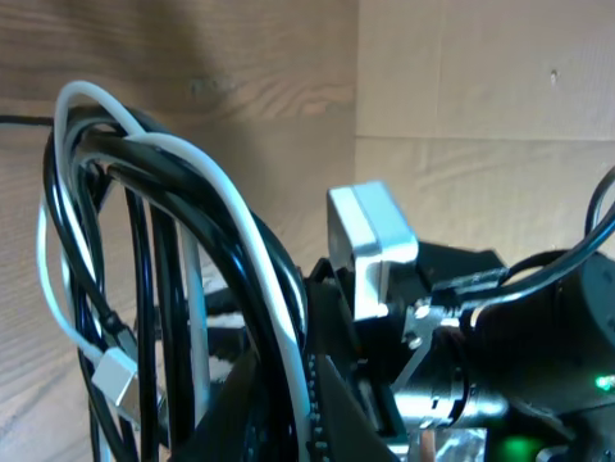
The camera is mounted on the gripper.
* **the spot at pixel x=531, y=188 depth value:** 82 centimeters
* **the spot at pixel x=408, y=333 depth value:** 15 centimeters
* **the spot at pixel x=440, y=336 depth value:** 22 centimeters
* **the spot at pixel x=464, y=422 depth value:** 22 centimeters
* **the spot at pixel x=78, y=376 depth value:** 35 centimeters
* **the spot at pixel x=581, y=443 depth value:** 20 centimeters
